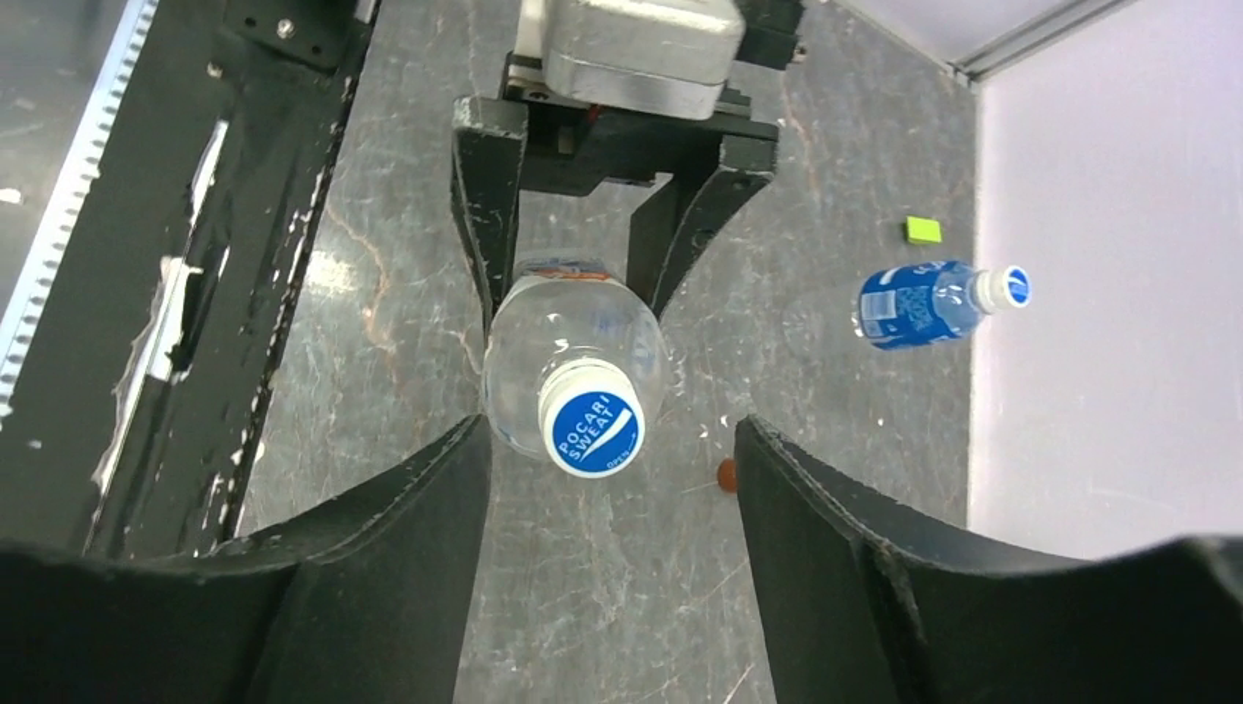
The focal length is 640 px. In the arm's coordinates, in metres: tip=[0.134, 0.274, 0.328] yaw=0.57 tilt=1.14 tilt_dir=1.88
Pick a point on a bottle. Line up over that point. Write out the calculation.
Bottle: at (576, 358)
Going straight down, the gripper lands at: (556, 432)
Offset right in the image ≈ 0.015 m
Offset up in the image ≈ 0.025 m
Image right, in the arm's axes = (cos(yaw), sin(yaw)) = (cos(0.57), sin(0.57)) = (0.842, 0.540)
Image up, in the arm's axes = (-sin(yaw), cos(yaw)) = (-0.540, 0.842)
Move = offset right × image right + offset up × image up = 0.015 × (0.842, 0.540) + 0.025 × (-0.540, 0.842) = (-0.001, 0.029) m
Goal = tip + move = (0.134, 0.274) + (-0.001, 0.029) = (0.133, 0.303) m
Distance to move = √((-0.001)² + 0.029²) = 0.029 m
Lined up before moving (within 0.02 m)? 0.029 ≥ 0.02, so no
